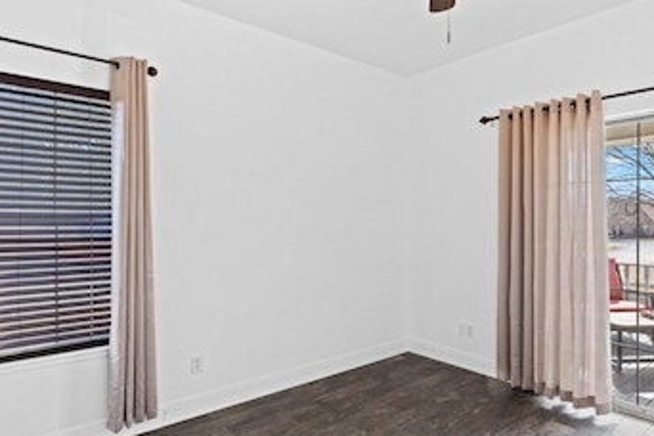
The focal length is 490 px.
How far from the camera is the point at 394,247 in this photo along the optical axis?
452cm

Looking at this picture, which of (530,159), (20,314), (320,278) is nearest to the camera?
(20,314)

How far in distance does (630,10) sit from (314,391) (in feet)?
11.1

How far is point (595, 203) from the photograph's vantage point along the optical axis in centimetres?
293

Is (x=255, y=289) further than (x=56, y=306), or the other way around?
(x=255, y=289)

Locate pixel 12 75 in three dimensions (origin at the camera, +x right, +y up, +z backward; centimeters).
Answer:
(-161, 75, -281)

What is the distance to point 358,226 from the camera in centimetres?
424

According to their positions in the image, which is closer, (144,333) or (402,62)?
(144,333)

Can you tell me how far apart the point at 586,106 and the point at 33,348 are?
11.7ft

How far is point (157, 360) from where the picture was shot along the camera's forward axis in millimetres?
3207

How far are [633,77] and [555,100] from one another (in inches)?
19.5

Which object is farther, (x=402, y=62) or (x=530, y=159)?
(x=402, y=62)

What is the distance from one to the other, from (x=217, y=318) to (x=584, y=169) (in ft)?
8.75

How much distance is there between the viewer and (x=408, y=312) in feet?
15.1

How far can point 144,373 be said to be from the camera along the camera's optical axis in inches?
119

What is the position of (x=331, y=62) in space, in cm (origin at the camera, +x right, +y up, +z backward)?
(7, 129, -408)

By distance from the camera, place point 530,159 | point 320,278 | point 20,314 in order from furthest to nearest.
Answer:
point 320,278
point 530,159
point 20,314

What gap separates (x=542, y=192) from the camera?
128 inches

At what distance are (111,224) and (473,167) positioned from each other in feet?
8.78

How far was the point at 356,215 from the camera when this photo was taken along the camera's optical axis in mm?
4236

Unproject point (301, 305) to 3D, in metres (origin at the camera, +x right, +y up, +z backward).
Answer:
(-0.17, -0.68, -3.90)

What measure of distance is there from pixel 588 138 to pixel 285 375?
2.75 metres

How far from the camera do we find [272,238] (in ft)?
12.3
